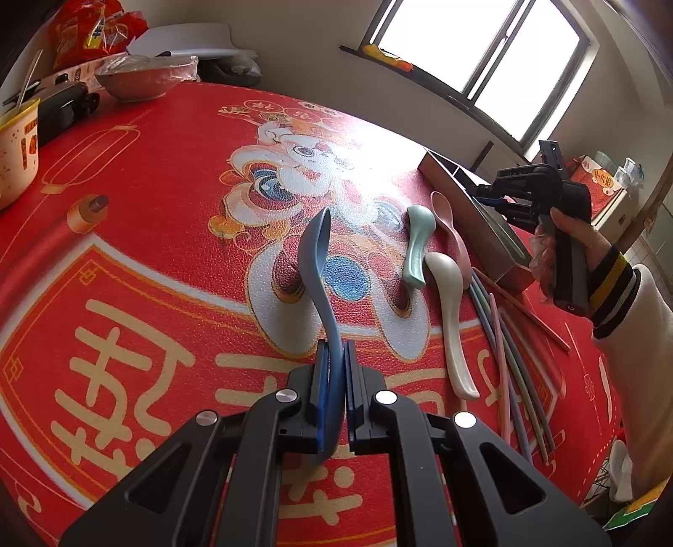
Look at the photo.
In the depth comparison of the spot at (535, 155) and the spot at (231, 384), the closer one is the spot at (231, 384).
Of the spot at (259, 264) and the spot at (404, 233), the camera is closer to the spot at (259, 264).
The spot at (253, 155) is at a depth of 242 mm.
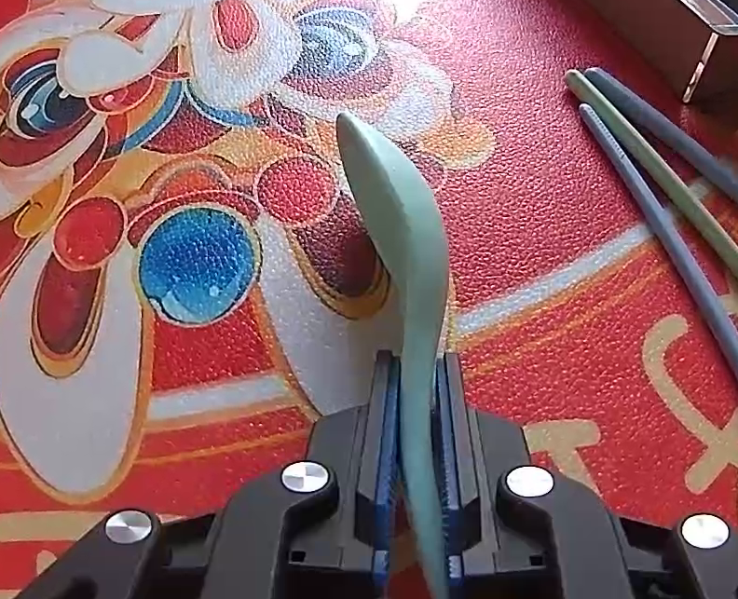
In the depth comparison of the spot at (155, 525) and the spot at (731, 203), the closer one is the spot at (155, 525).
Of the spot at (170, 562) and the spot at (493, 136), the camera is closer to the spot at (170, 562).
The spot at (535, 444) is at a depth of 128 mm.
